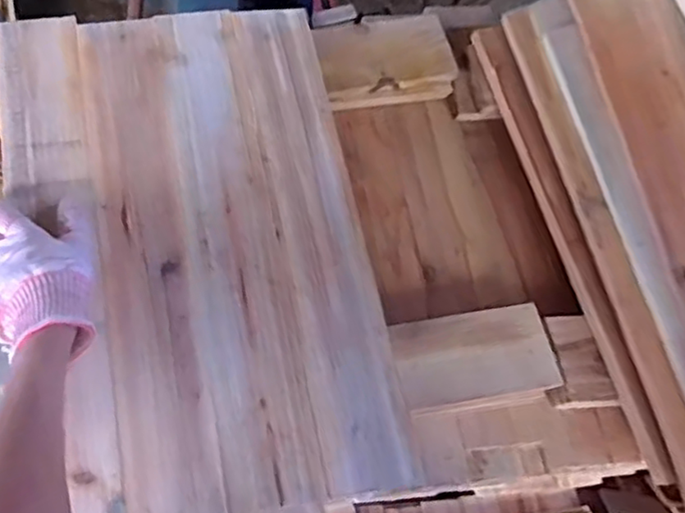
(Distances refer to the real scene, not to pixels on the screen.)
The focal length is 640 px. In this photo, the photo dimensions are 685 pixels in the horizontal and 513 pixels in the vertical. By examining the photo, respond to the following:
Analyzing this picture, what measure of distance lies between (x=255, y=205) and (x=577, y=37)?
35.7cm

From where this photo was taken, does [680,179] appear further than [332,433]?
Yes

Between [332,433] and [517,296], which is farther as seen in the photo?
[517,296]

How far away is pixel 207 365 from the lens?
52.7 centimetres

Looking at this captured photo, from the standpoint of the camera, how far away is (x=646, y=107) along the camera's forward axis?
0.661 metres

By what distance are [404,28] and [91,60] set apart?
347mm

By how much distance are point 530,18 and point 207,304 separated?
45.3 cm

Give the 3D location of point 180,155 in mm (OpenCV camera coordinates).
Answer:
(-155, -97, 593)

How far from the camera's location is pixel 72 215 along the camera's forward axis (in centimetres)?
52.3

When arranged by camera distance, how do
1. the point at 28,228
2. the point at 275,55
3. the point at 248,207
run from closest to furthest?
1. the point at 28,228
2. the point at 248,207
3. the point at 275,55

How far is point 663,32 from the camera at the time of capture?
671mm

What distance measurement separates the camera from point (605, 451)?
26.24 inches

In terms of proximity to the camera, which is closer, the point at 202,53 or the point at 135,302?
the point at 135,302

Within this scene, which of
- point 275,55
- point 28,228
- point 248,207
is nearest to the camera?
point 28,228

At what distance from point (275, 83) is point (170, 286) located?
0.240 m

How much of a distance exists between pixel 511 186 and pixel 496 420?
248 millimetres

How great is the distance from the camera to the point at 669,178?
0.637 metres

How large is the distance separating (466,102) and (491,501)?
940 millimetres

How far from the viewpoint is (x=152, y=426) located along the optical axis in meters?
0.496

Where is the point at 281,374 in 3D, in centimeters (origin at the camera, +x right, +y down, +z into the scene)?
(-5.4, 10.1, 54.4)

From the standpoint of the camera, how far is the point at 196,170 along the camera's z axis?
59.0 centimetres

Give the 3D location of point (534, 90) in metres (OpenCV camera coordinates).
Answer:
(0.184, -0.168, 0.722)

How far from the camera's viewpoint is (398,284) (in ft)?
2.203
